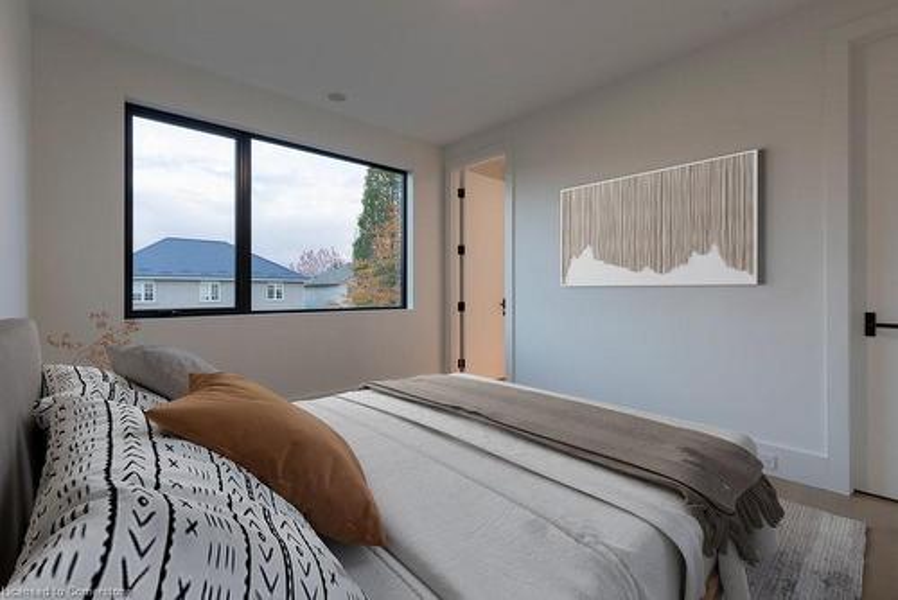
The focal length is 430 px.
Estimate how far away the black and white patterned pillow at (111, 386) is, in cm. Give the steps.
Edge pixels: (42, 388), (165, 399)
Actual size ≈ 31.8 cm
Apparent size = √((165 − 42)² + (399 − 388)²) = 123 px
Depth = focal length × actual size ÷ apparent size = 430 × 31.8 ÷ 123 = 111.2 cm
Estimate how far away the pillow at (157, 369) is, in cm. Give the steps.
Edge pixels: (109, 352), (217, 371)
Actual size ≈ 33.8 cm
Apparent size = √((217 − 109)² + (371 − 352)²) = 110 px
Depth = focal length × actual size ÷ apparent size = 430 × 33.8 ÷ 110 = 132.1 cm
